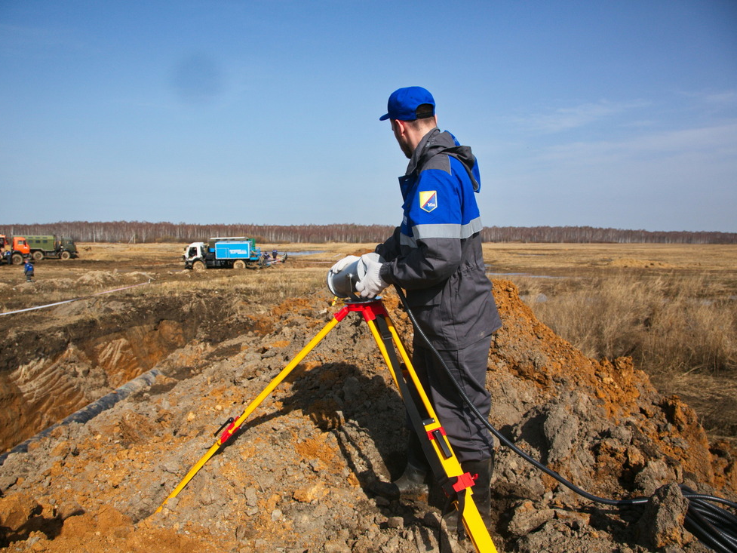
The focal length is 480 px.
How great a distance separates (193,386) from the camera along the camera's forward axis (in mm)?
5210

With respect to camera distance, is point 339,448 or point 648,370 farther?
point 648,370

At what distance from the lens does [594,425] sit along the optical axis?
3393 mm

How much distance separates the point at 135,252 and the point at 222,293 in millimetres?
34888

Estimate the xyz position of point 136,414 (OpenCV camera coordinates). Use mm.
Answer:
(-2172, 1294, 4437)

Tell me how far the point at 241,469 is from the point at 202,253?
25.8m

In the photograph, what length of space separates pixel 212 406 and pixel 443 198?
120 inches

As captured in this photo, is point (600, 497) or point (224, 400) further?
point (224, 400)

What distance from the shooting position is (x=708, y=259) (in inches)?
1357

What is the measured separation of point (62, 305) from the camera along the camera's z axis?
37.7ft

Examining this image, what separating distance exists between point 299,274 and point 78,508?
2066cm

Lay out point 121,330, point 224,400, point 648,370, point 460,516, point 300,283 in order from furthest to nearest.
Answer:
point 300,283 > point 121,330 > point 648,370 > point 224,400 > point 460,516

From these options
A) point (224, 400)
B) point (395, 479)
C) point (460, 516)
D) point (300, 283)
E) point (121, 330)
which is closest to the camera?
point (460, 516)

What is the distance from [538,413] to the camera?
353 cm

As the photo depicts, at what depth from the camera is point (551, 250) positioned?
52.2 m

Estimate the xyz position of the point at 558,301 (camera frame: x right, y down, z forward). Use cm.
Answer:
(404, 53, 1033)

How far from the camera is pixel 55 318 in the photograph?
10.4 metres

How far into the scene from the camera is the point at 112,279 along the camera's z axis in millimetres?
19924

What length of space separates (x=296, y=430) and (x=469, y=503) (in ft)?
5.70

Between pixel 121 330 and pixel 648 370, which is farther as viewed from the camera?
pixel 121 330

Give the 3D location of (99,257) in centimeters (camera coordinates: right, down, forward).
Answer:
(-2122, -148, 3720)

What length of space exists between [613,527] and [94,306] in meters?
11.7

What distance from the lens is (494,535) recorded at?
9.05 ft
